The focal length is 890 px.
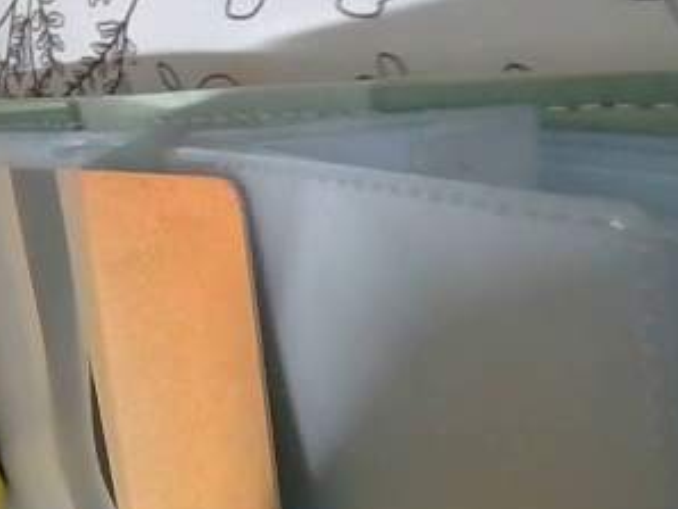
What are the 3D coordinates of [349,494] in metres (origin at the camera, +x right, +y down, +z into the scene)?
(0.001, 0.023, 0.087)

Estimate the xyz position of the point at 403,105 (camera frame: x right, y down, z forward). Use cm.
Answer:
(0.7, -1.5, 9.2)

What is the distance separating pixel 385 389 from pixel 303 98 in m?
0.036

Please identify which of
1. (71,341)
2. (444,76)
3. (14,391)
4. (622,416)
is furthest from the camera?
(14,391)

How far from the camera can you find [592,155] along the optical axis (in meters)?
0.076

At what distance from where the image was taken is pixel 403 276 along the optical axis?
0.252 ft

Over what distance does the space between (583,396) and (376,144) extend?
0.088 feet

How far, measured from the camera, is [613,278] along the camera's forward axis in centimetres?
6.6

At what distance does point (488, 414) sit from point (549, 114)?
0.093 ft

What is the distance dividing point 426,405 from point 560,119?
0.029m

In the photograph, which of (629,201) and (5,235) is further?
(5,235)

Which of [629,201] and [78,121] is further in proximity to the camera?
[78,121]

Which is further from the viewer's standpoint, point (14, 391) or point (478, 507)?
point (14, 391)

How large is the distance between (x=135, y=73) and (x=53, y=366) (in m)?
0.043

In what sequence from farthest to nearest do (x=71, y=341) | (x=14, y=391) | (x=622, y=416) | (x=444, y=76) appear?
1. (x=14, y=391)
2. (x=71, y=341)
3. (x=444, y=76)
4. (x=622, y=416)

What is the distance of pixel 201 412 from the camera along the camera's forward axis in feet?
0.315

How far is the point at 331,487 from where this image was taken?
3.51 inches

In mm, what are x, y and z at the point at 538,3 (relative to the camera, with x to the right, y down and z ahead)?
(18, -23, 81)

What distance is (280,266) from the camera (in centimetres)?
8.6

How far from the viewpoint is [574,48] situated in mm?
81

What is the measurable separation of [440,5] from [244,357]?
4.0 cm

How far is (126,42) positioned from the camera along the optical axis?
0.375 ft

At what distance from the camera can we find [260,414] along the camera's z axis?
3.56 inches
